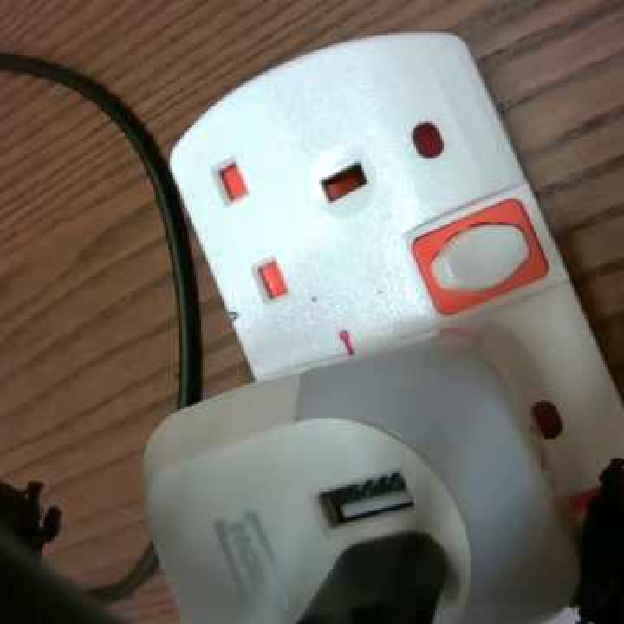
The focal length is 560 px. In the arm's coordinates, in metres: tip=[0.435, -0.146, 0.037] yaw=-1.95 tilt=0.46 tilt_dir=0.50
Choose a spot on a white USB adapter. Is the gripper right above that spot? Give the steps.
White USB adapter: at (354, 486)
Spot straight below the gripper: (312, 515)
Offset right in the image: about 0.011 m
Offset up in the image: about 0.013 m
Image right, in the arm's axes = (cos(yaw), sin(yaw)) = (cos(-1.95), sin(-1.95)) = (-0.370, -0.929)
Image up, in the arm's axes = (-sin(yaw), cos(yaw)) = (0.929, -0.370)
Move = offset right * image right + offset up * image up = 0.011 * (-0.370, -0.929) + 0.013 * (0.929, -0.370) = (0.008, -0.015) m
New position = tip + move = (0.435, -0.146) + (0.008, -0.015) = (0.443, -0.161) m
Distance to move = sqrt(0.008^2 + (-0.015)^2) = 0.017 m
Lined up (within 0.02 m)? 0.017 < 0.02, so yes
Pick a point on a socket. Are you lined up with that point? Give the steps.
Socket: at (337, 207)
Spot straight below the gripper: (312, 515)
Offset right in the image: about -0.004 m
Offset up in the image: about 0.052 m
Image right, in the arm's axes = (cos(yaw), sin(yaw)) = (cos(-1.95), sin(-1.95)) = (-0.370, -0.929)
Image up, in the arm's axes = (-sin(yaw), cos(yaw)) = (0.929, -0.370)
Move = offset right * image right + offset up * image up = -0.004 * (-0.370, -0.929) + 0.052 * (0.929, -0.370) = (0.050, -0.016) m
New position = tip + move = (0.435, -0.146) + (0.050, -0.016) = (0.485, -0.162) m
Distance to move = sqrt(0.050^2 + (-0.016)^2) = 0.052 m
Lined up (within 0.02 m)? 0.052 >= 0.02, so no
